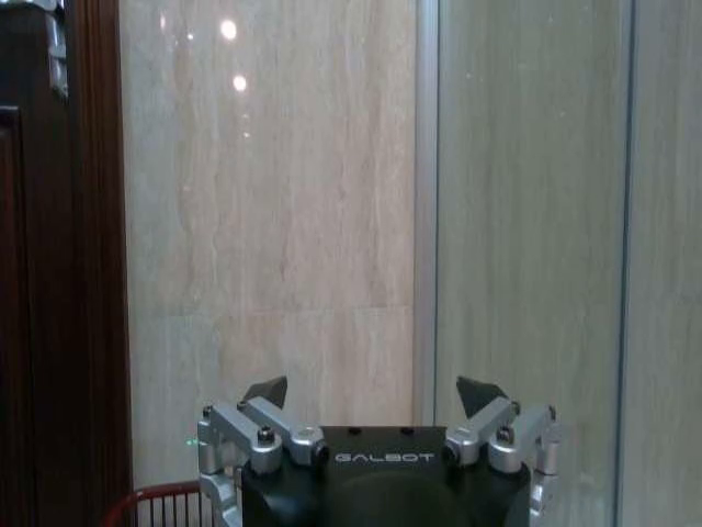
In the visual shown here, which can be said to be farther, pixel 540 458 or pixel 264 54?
pixel 264 54

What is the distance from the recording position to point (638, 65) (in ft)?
1.05

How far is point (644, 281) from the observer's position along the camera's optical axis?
319 mm

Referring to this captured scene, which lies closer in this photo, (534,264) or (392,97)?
(534,264)

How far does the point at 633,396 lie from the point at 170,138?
66.2 cm

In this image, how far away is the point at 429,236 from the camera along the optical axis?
0.66 metres

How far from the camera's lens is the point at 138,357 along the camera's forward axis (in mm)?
580

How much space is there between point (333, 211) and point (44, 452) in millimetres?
623

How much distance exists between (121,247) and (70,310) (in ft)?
0.64

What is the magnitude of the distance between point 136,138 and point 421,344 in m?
0.55

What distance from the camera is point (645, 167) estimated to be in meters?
0.32

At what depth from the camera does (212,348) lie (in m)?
0.61

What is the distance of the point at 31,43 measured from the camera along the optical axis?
0.61 metres

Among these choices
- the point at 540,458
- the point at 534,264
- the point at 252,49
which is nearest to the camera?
the point at 540,458

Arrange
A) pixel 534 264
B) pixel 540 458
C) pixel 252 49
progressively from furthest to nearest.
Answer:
pixel 252 49 → pixel 534 264 → pixel 540 458

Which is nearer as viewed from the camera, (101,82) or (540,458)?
(540,458)

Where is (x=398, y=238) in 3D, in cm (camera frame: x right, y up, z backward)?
(8.3, 4.4, -68.4)

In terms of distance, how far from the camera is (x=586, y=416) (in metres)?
0.37

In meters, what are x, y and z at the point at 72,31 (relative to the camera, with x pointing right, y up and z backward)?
(-0.431, 0.271, -0.539)

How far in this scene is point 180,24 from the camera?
57.8 centimetres

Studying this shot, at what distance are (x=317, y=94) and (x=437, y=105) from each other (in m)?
0.22

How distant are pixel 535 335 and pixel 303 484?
0.40 metres

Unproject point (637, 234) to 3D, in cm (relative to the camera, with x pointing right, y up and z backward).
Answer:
(25.6, 2.4, -32.2)
